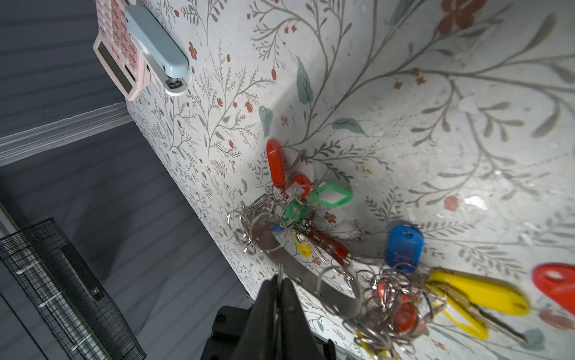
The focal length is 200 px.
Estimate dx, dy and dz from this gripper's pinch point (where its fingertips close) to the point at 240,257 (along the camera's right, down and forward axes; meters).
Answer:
(-0.095, 0.152, 0.439)

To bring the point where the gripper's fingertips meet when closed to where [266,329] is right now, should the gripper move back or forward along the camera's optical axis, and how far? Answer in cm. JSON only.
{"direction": "back", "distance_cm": 2.9}

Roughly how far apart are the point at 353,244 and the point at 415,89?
0.142m

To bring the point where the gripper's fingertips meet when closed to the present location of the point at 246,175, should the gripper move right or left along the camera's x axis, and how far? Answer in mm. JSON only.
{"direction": "left", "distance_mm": 43}

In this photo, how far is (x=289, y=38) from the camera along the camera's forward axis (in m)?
0.145

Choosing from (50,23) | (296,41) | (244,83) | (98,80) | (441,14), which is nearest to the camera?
(441,14)

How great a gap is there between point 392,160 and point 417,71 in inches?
2.03

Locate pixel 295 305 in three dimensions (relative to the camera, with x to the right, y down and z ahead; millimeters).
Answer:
(7, 48, 79)

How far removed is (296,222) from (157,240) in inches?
23.85

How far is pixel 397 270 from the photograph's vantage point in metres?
0.162

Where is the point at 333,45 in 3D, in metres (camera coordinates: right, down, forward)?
(0.036, -0.076, 0.127)

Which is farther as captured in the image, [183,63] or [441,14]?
[183,63]

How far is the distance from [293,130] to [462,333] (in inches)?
8.21

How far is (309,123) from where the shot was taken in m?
0.169

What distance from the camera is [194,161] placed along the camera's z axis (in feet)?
1.380

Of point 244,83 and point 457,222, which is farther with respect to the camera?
point 244,83

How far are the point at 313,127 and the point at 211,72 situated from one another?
0.142m

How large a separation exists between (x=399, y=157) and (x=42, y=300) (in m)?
0.799

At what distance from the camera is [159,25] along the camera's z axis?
0.837ft

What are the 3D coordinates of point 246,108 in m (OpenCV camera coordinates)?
(-0.033, -0.067, 0.218)

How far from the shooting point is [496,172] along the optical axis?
102 millimetres

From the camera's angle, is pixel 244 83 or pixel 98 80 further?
pixel 98 80

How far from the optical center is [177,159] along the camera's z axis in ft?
1.674

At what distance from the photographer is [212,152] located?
337 mm

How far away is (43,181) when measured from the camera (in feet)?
1.838

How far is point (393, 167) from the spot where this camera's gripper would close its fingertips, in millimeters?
107

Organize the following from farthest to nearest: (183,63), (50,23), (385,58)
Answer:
(50,23) → (183,63) → (385,58)
